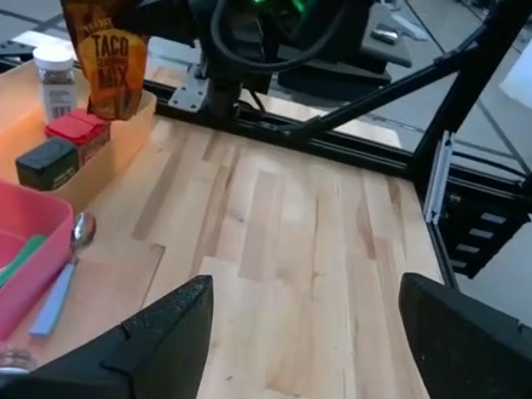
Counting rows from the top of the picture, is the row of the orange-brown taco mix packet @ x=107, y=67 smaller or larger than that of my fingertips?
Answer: The row number is smaller for the orange-brown taco mix packet @ x=107, y=67.
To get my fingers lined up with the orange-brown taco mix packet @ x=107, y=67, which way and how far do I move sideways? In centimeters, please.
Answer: It comes to 17.5 centimeters to the left.
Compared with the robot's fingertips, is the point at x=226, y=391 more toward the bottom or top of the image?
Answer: The point at x=226, y=391 is closer to the bottom edge than the robot's fingertips.
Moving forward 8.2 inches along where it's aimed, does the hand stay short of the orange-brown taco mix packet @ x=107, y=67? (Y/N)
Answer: Y.
